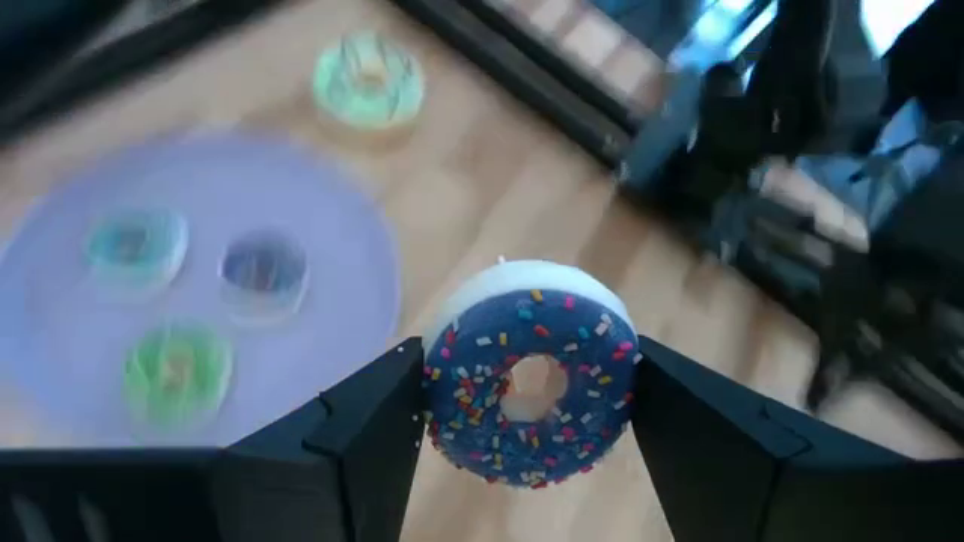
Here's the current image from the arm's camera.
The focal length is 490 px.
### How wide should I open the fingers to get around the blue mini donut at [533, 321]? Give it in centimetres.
It's about 4.1 cm across.

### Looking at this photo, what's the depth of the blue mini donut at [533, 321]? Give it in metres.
Somewhere near 0.090 m.

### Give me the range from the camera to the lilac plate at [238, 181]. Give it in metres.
Roughly 0.286 m from the viewpoint.

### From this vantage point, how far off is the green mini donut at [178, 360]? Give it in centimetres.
Approximately 23.3 cm.

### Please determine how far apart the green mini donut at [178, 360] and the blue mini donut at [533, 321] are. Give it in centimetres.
roughly 21.4 cm

